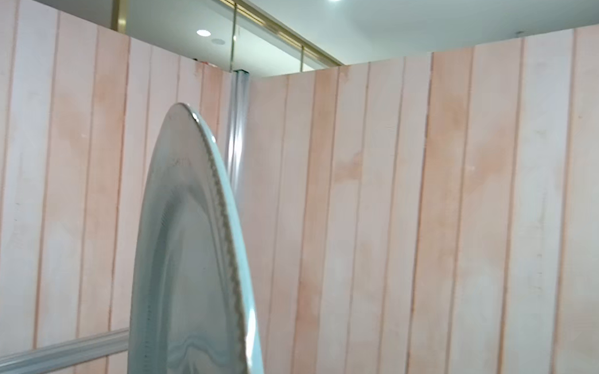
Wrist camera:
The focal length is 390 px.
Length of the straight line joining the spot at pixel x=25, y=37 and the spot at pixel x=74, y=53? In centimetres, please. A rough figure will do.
8cm.

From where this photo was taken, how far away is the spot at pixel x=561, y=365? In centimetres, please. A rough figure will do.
62cm.

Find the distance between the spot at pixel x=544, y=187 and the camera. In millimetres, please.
652mm.

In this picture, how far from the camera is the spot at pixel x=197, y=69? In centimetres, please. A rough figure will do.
87cm.

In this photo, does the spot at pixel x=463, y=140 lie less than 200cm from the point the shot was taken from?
Yes.

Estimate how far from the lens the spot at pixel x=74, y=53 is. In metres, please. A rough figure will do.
0.65m.

